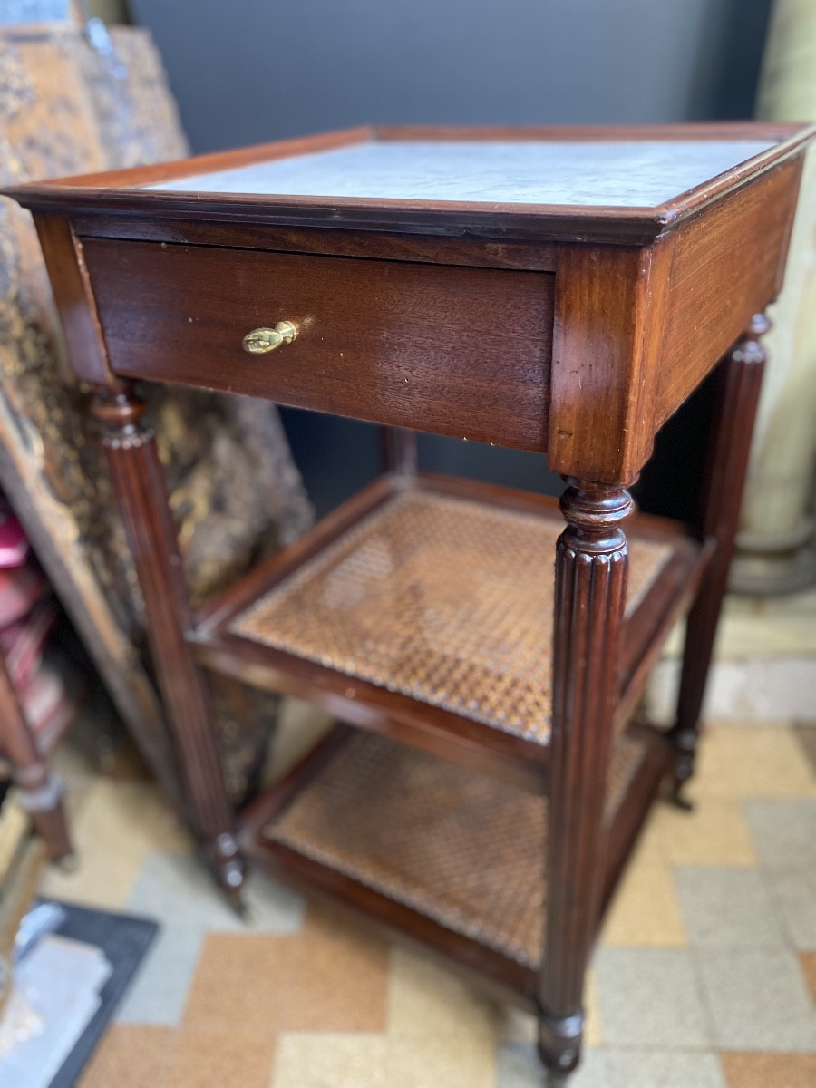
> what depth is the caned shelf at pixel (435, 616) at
That's 110.2 cm.
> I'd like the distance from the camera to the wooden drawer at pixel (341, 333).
I'd say 83.5 cm.
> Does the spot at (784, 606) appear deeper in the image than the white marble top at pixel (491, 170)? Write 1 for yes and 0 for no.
1
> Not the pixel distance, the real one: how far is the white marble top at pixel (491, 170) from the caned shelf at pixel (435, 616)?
That's roughly 38.8 cm.
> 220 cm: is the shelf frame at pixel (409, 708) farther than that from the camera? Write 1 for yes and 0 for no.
0
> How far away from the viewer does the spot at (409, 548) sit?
The depth is 121.7 cm.
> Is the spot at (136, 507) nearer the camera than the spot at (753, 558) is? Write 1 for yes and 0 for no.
1
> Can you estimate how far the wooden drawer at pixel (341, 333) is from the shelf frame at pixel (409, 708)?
~31.9 cm
